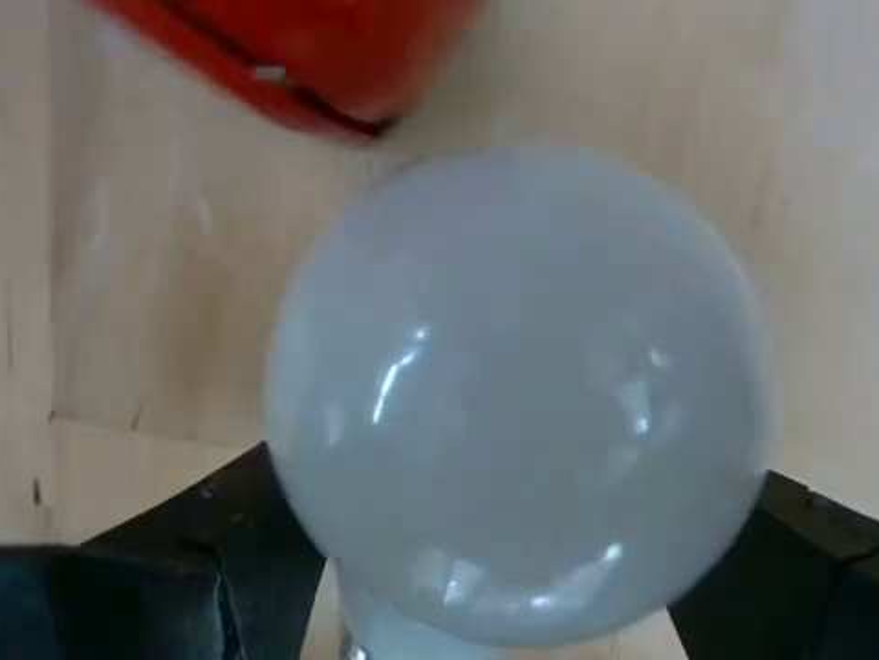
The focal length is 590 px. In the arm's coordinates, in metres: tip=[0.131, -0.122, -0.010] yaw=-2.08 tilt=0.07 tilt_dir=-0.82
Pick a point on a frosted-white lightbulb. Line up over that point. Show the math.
Frosted-white lightbulb: at (522, 393)
Spot straight below the gripper: (463, 439)
Error right in the picture: about 0.002 m
Error up in the picture: about 0.023 m
Picture right, in the arm's axes = (cos(yaw), sin(yaw)) = (cos(-2.08), sin(-2.08)) = (-0.487, -0.873)
Picture up, in the arm's axes = (-sin(yaw), cos(yaw)) = (0.873, -0.487)
Move = error right * picture right + error up * picture up = 0.002 * (-0.487, -0.873) + 0.023 * (0.873, -0.487) = (0.019, -0.013) m
Target = tip + move = (0.131, -0.122) + (0.019, -0.013) = (0.150, -0.135) m
Distance to move = sqrt(0.019^2 + (-0.013)^2) = 0.023 m
Lined up already (within 0.02 m)? 0.023 >= 0.02, so no
